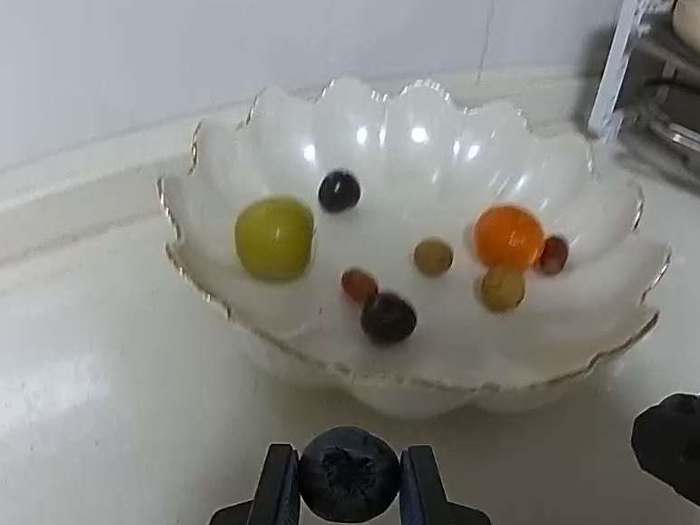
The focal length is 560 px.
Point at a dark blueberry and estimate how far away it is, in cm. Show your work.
Location: (347, 467)
Edge pixels: (349, 427), (349, 522)
Size in the image = 522 - 427 = 95 px
Real size ≈ 2.1 cm
Depth = focal length · real size / size in the image = 560 · 2.1 / 95 = 12.4 cm
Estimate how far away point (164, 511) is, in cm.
23.3
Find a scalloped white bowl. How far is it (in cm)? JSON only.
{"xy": [428, 160], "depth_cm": 39.8}
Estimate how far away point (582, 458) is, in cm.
26.4
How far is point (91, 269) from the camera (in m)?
0.338
